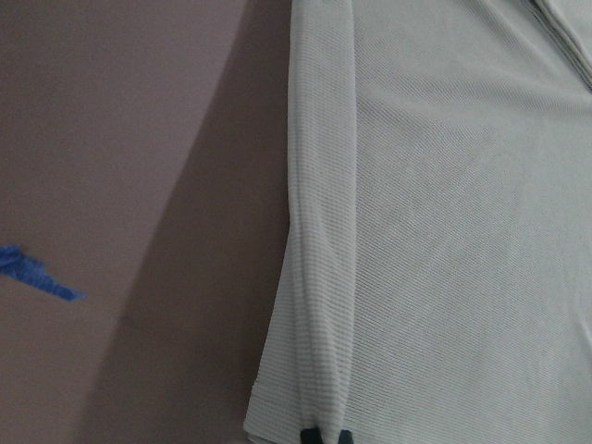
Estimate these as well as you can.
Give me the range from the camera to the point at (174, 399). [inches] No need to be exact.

It's about 8 inches away.

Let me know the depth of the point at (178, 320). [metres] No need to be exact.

Estimated at 0.21 metres.

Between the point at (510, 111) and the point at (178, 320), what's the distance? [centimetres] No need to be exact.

Approximately 30 centimetres.

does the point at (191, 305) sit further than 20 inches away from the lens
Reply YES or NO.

NO.

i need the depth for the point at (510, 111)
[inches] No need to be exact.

Close to 14 inches.

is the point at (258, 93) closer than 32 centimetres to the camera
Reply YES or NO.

YES.

